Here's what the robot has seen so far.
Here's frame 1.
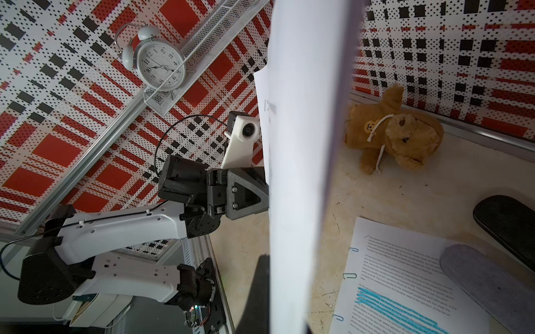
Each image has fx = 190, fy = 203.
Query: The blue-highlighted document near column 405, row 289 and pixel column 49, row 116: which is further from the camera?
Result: pixel column 49, row 116
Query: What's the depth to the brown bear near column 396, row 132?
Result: approx. 419 millimetres
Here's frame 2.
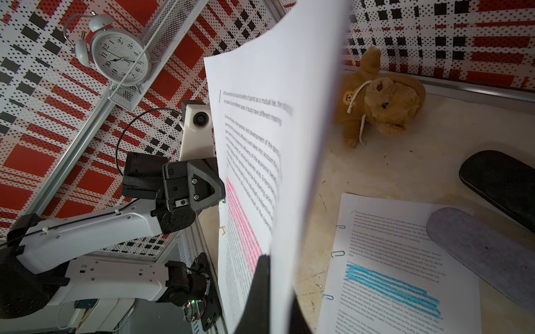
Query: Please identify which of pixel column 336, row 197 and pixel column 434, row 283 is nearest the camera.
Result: pixel column 434, row 283
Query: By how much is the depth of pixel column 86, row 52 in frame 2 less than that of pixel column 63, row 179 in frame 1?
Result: 134 millimetres
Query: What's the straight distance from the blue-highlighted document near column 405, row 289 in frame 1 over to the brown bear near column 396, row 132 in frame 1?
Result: approx. 297 millimetres
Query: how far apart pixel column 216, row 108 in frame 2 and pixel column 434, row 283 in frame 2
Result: approx. 406 millimetres
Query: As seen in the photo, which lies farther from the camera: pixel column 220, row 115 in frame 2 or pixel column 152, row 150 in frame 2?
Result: pixel column 152, row 150 in frame 2
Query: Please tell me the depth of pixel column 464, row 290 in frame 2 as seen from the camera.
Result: approx. 278 millimetres
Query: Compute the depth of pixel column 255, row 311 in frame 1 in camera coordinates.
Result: approx. 63 millimetres
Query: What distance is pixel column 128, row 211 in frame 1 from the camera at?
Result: approx. 337 millimetres
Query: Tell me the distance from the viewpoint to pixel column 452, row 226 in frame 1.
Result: approx. 364 millimetres
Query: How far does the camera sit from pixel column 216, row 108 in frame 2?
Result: approx. 189 millimetres
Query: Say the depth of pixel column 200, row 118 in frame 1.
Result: approx. 640 millimetres
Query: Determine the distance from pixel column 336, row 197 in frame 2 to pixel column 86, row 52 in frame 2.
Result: approx. 620 millimetres
